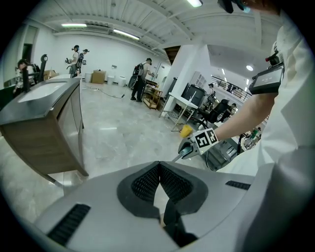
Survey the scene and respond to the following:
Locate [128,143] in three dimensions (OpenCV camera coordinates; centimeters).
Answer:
(-44.8, 28.9, 105.0)

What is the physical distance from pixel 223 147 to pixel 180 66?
2.816 m

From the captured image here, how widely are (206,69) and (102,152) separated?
511.0cm

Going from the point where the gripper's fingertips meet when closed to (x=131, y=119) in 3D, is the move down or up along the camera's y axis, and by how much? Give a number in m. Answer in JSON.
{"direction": "up", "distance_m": 0.184}

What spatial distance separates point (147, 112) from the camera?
2203 millimetres

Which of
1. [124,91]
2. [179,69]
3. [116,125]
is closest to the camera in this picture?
[116,125]

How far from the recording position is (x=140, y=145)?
1.122 m

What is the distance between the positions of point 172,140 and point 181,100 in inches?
36.72

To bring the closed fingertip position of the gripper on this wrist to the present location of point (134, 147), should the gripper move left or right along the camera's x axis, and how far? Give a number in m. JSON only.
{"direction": "left", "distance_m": 0.355}

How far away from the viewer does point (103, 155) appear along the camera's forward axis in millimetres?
752

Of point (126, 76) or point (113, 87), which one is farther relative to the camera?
point (126, 76)

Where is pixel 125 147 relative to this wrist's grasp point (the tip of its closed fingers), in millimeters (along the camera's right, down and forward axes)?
(-469, 270, 874)

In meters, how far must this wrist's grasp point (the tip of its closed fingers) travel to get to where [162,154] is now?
1.126

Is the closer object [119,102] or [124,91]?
[119,102]

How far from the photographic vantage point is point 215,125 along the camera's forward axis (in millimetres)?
1117

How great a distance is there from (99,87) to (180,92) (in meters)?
3.325

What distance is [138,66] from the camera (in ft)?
6.177

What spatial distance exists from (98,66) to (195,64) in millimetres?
4481

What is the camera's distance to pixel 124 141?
104.7 centimetres

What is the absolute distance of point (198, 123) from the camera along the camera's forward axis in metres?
2.258

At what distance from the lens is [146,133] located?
55.29 inches

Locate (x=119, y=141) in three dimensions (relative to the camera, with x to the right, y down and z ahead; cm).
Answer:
(-57.8, 25.5, 100.5)

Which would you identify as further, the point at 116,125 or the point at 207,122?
the point at 207,122

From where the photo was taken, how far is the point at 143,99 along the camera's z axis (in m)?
2.936

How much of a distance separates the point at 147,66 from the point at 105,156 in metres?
2.452

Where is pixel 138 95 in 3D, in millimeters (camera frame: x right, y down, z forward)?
(-680, -1009, 2438)

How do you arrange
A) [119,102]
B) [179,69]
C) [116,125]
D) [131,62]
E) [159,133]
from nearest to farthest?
[116,125], [159,133], [119,102], [179,69], [131,62]
